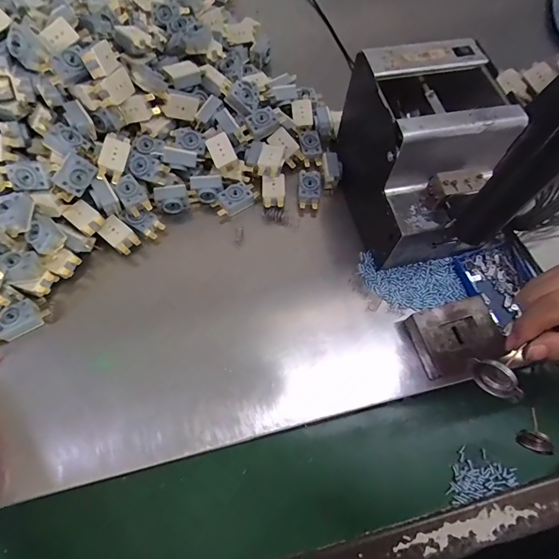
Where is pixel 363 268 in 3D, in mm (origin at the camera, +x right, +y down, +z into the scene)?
(97, -12, 420)

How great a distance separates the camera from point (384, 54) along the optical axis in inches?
13.72

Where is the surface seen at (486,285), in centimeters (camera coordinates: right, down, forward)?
(23.4, 0.7, 41.3)

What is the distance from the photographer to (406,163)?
0.345 metres

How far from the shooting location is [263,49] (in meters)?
0.531

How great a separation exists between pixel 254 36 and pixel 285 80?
8.3cm

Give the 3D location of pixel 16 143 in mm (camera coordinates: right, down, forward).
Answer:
(-279, -144, 388)

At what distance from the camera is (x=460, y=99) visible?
1.302ft

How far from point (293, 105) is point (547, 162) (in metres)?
0.330

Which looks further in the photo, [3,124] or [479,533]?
[3,124]

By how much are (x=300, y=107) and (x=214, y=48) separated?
0.430 feet

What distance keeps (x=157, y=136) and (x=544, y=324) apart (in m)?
0.428

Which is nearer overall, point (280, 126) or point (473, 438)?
point (473, 438)

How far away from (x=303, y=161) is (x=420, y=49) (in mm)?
175

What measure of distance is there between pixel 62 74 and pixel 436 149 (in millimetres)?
384

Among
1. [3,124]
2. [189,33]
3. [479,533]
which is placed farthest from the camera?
[189,33]

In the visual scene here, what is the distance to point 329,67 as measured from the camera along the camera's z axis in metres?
0.611

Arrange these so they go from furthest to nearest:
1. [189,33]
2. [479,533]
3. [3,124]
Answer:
[189,33] > [3,124] > [479,533]

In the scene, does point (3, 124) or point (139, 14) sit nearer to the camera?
point (3, 124)

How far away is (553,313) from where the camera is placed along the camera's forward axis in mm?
240

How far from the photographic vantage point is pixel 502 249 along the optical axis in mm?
421

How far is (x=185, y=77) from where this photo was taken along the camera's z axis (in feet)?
1.474

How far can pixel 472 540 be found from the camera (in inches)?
13.01
